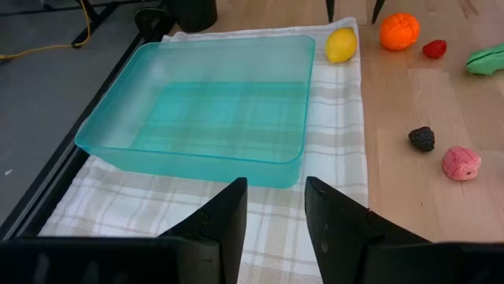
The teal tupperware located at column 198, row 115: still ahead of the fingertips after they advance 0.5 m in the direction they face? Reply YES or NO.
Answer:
NO
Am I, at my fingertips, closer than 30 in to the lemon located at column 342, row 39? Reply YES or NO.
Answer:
YES
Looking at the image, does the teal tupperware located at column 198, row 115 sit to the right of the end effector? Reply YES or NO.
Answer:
NO
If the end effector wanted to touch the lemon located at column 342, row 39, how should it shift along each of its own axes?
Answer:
0.109 m right; 0.073 m up; 0.281 m forward
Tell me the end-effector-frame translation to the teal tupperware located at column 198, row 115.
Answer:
0.090 m left; 0.029 m down; 0.256 m forward
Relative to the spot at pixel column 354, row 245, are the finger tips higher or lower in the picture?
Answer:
higher
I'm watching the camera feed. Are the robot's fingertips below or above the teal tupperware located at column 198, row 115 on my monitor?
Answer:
below
